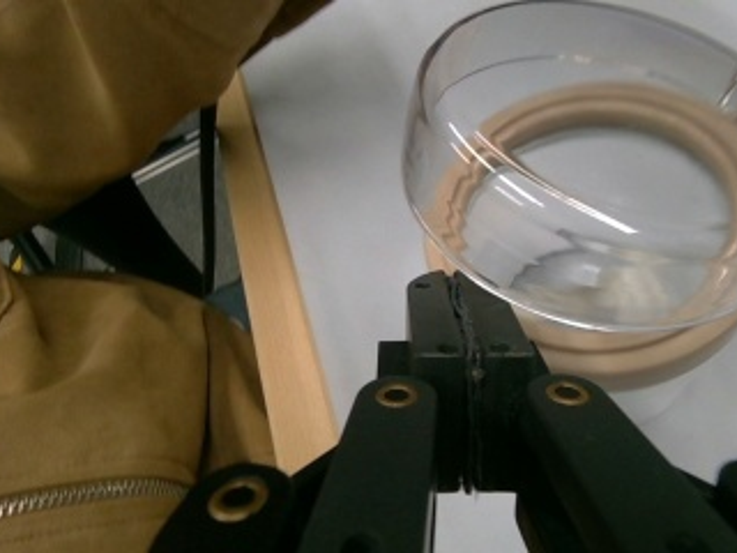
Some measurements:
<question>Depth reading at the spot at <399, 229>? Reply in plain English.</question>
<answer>Relative to the camera, the spot at <399, 229> sits at a depth of 24.3 cm.</answer>
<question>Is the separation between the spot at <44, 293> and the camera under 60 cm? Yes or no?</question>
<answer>Yes.</answer>
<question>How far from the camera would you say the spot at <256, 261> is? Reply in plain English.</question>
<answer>The camera sees the spot at <256, 261> at a depth of 26.9 cm.</answer>
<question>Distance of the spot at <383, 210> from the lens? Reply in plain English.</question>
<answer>Measured from the camera, the spot at <383, 210> is 25.1 cm away.</answer>
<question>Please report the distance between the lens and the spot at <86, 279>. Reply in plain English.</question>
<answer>Relative to the camera, the spot at <86, 279> sits at a depth of 28.4 cm.</answer>
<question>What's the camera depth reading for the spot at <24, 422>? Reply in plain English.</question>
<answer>From the lens, the spot at <24, 422> is about 19.1 cm away.</answer>
